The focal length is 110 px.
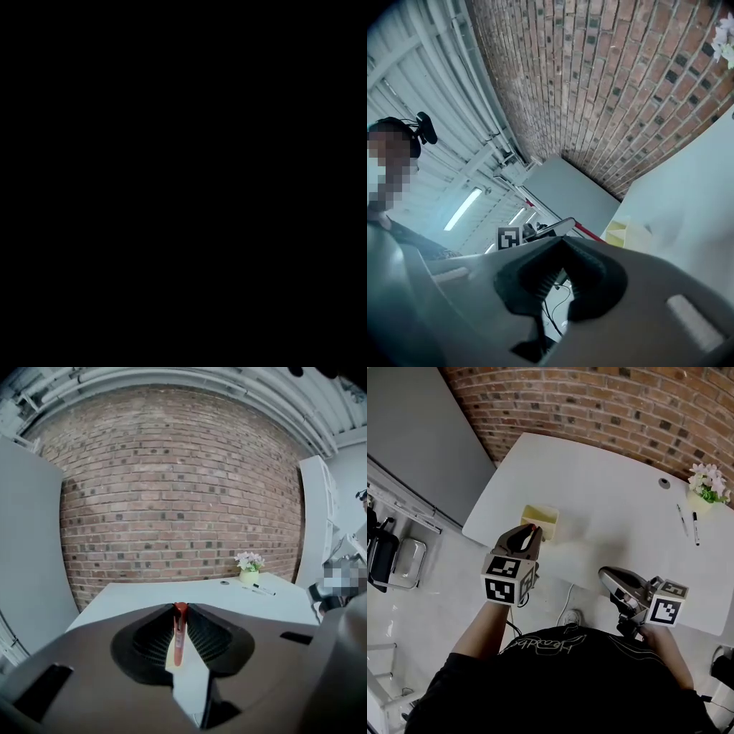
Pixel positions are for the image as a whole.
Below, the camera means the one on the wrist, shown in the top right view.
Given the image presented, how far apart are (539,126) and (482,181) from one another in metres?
2.139

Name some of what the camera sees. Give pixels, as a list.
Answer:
- pen holder (623, 231)

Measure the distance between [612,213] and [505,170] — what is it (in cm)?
224.5

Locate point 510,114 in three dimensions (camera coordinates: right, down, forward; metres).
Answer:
(-0.562, -0.939, 1.306)

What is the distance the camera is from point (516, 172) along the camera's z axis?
2.733m

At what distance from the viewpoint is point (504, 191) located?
11.278ft

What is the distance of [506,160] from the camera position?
2260 millimetres

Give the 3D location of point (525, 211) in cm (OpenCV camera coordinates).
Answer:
(-95.1, 105.0, 406.0)

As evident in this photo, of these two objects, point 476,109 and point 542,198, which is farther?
point 476,109

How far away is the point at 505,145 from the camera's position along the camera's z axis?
181.3cm

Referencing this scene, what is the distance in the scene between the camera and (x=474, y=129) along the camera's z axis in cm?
156.9

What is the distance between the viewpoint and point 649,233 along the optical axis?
239 millimetres

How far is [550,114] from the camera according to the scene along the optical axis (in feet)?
2.647

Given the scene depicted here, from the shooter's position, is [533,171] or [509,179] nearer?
[533,171]

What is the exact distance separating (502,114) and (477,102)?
1.657 ft

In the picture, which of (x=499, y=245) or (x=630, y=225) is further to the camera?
(x=630, y=225)

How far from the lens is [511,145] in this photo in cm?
207.5

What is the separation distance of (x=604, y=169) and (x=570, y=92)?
65.1cm
